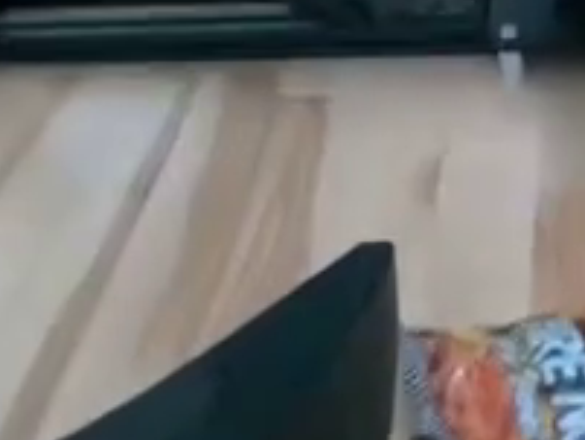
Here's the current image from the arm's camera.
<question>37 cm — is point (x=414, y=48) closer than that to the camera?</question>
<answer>No.</answer>
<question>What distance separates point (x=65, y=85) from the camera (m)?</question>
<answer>I'd estimate 0.535 m.</answer>
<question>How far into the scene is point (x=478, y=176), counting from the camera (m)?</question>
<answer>The depth is 0.424 m.</answer>
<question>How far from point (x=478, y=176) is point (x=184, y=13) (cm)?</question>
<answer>About 20.9 cm apart.</answer>
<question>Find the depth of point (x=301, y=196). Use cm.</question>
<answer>Around 43.8 cm.</answer>
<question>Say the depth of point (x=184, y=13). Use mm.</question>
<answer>Point (x=184, y=13) sits about 542 mm away.</answer>
